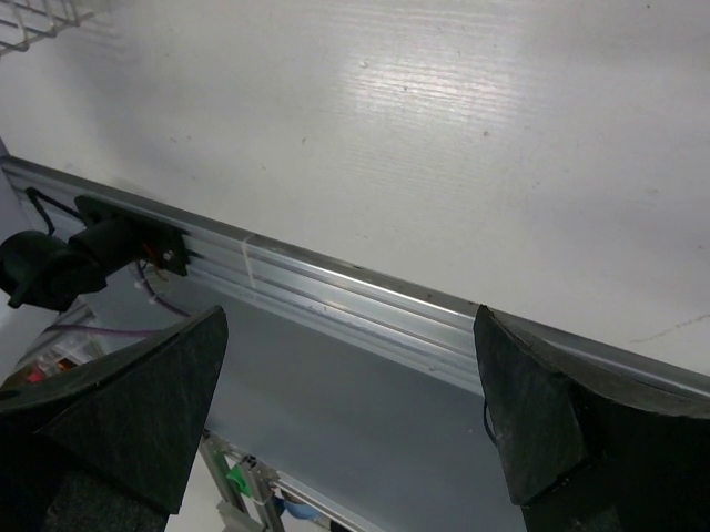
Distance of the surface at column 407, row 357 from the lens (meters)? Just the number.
0.425

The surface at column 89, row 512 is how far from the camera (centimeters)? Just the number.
7.8

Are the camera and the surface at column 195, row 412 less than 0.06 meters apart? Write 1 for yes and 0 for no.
0

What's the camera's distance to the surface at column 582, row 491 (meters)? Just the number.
0.075

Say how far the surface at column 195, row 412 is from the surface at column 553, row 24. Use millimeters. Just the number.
244

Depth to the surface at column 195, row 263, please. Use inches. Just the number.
20.9

